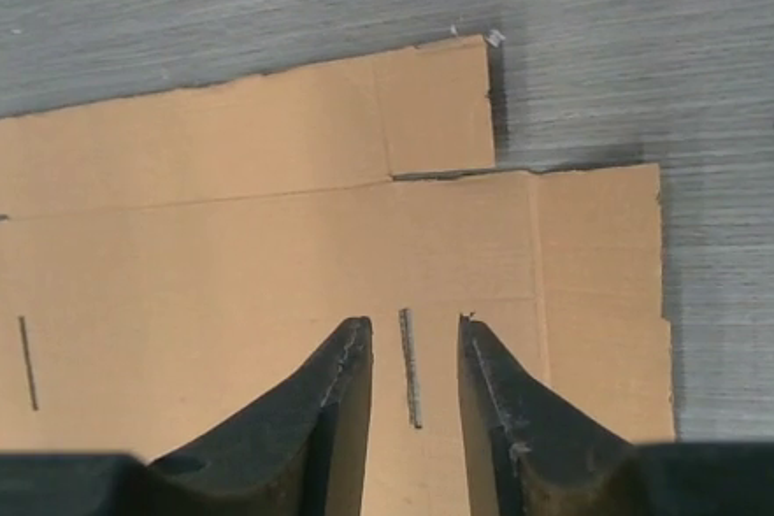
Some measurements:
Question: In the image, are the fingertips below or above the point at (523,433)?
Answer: The fingertips appear above the point at (523,433) in the image.

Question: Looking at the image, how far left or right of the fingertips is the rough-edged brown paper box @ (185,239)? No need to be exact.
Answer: For the fingers to line up with the rough-edged brown paper box @ (185,239), the hand should shift 124 millimeters to the left.

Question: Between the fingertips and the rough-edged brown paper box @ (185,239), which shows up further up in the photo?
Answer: In the photo, the rough-edged brown paper box @ (185,239) appears further up.

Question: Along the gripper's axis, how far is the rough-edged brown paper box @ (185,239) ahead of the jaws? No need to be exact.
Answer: The approach-axis offset between the TCP and the rough-edged brown paper box @ (185,239) is 159 millimeters.

